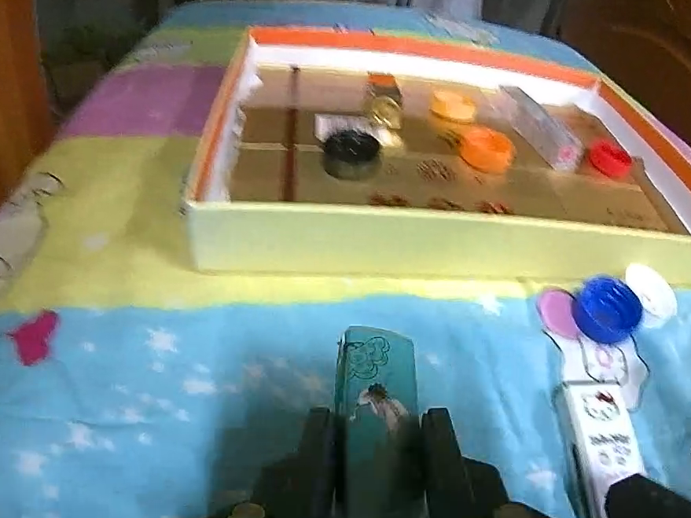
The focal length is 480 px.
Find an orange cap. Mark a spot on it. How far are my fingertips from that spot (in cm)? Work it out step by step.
Where the fingertips would meet: pixel (380, 423), depth ≈ 13.1 cm
Orange cap: pixel (489, 151), depth ≈ 25.2 cm
Ahead = object depth - fingertip depth = 25.2 - 13.1 = 12.1 cm
Right of the fingertips ≈ 6.0 cm
Down from the fingertips ≈ -11.5 cm
Total distance = √(ahead² + right² + down²) = √(12.1² + 6.0² + (-11.5)²) = 17.7 cm
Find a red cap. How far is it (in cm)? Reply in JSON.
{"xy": [607, 154], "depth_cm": 29.3}
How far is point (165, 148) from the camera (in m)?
0.23
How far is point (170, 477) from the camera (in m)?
0.12
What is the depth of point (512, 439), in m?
0.15
